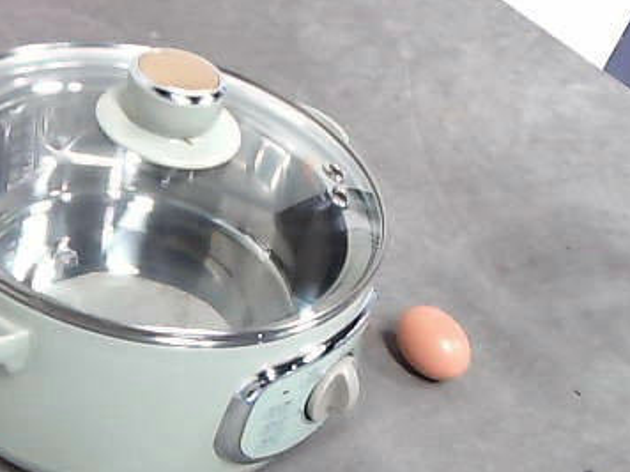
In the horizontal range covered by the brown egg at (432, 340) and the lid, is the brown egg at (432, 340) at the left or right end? right
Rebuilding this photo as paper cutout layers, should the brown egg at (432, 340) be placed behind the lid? yes
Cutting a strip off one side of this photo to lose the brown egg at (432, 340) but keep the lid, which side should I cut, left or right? right
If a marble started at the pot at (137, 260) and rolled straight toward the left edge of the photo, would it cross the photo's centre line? no
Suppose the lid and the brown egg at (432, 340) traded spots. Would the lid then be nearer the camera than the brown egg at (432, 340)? no
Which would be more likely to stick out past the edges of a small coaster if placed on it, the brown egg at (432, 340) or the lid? the lid
